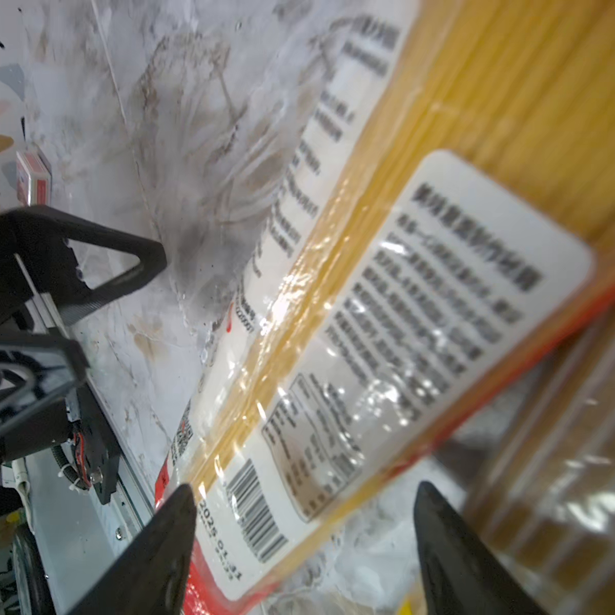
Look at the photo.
What's the left-right and up-down distance between where the gripper is pointing and the spaghetti box @ (33, 171) (cm)? Roughly is fine. Answer: left: 27 cm, up: 4 cm
Robot, how far forward along the tool axis is the spaghetti box @ (33, 171) from your fingertips (cm)? Roughly is fine. Answer: 32 cm
